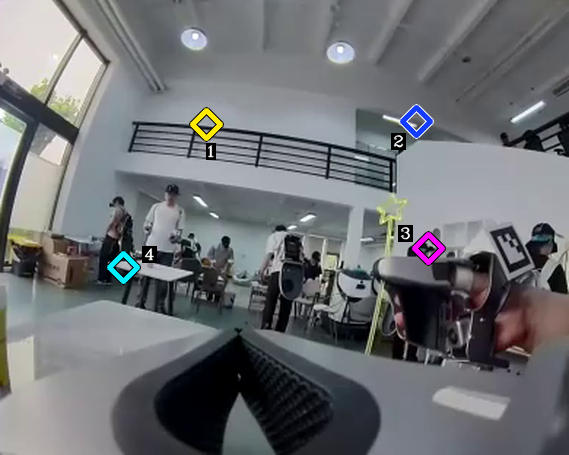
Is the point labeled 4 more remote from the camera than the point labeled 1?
No.
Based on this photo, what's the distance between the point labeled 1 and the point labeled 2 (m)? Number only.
5.33
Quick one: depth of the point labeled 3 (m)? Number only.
2.85
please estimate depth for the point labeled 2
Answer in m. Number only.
5.27
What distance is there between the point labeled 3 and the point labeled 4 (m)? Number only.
3.62
